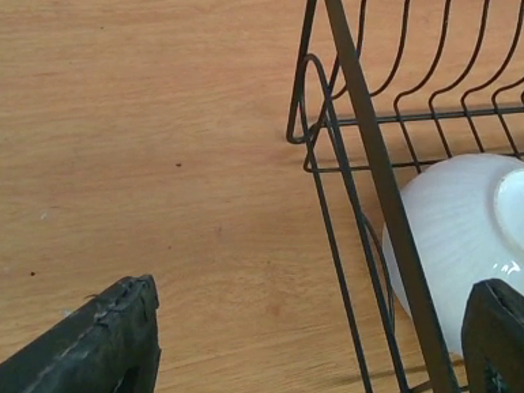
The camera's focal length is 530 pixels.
fingertip plane to the rack at <380, 166> - 3.5 inches
remaining stroke from the fingertips to the white bowl at <496, 238> - 5.3 inches
the rack at <380, 166> left/right from fingers - Right 0.9 inches
side shift to align with the white bowl at <496, 238> - Right 3.5 inches
